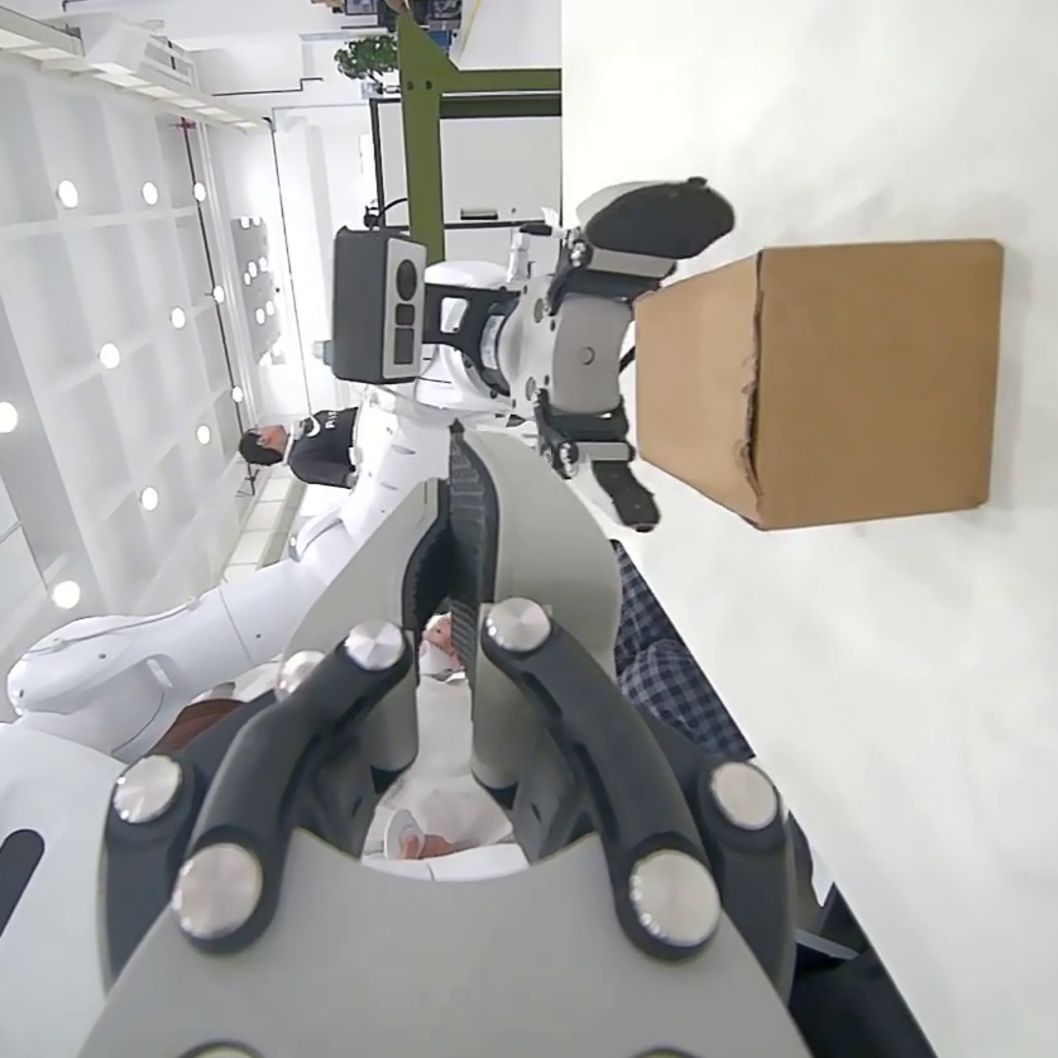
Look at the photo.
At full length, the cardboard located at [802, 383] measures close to 11.8cm.
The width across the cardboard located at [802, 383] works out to 8.2cm.
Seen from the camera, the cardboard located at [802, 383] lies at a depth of 17.4cm.
